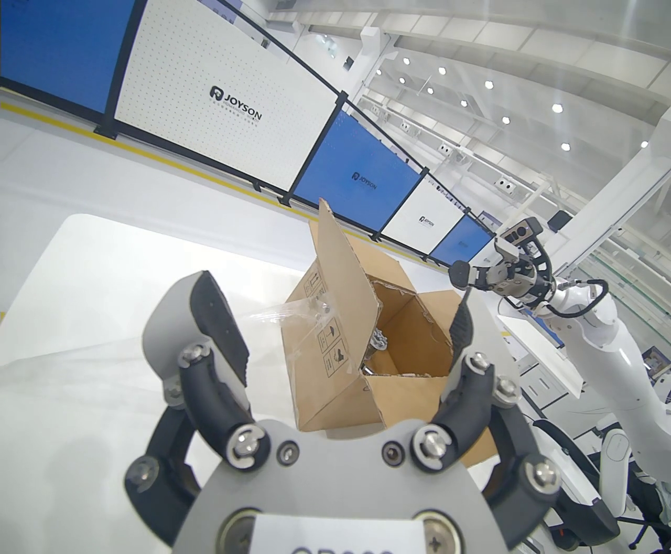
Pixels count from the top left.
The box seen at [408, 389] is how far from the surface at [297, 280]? 0.41 metres.
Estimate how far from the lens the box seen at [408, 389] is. 0.32 metres.
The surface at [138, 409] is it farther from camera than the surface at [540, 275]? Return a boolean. False
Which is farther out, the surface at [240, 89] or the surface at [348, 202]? The surface at [348, 202].
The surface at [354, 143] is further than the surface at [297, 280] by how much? 1.78 metres.
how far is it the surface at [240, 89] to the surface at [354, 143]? 1.09 metres.
